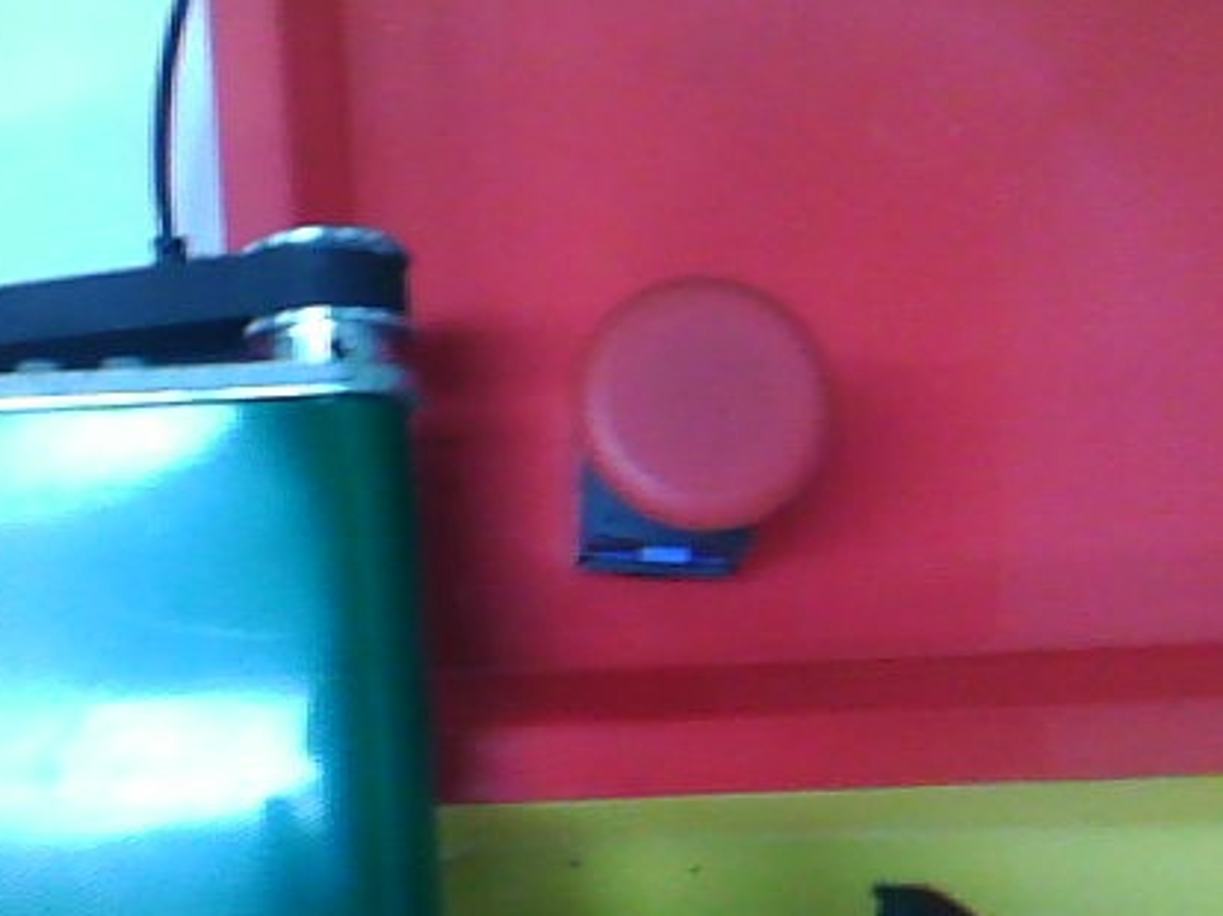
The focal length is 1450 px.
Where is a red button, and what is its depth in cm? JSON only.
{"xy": [707, 403], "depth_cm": 21.4}
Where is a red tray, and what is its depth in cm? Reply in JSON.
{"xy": [1056, 196], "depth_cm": 29.6}
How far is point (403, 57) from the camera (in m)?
0.300
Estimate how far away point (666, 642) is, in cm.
28.9
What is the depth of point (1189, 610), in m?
0.287
